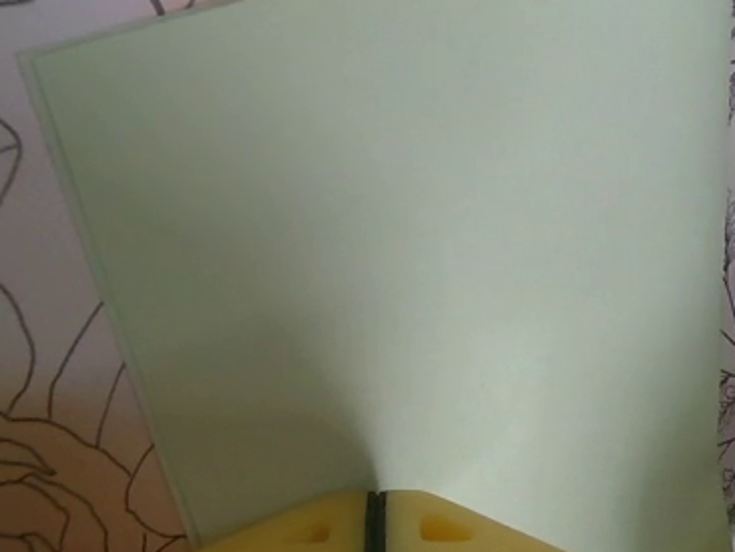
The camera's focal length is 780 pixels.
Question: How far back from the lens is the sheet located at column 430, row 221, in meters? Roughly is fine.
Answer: Looks like 0.09 m.

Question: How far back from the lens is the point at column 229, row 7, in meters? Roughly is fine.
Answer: Looks like 0.07 m.

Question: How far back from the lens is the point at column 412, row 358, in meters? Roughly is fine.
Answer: Looks like 0.09 m.

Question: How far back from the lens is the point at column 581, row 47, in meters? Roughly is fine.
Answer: Looks like 0.10 m.

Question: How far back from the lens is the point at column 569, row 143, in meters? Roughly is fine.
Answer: Looks like 0.10 m.

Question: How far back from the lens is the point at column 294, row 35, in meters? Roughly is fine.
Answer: Looks like 0.07 m.

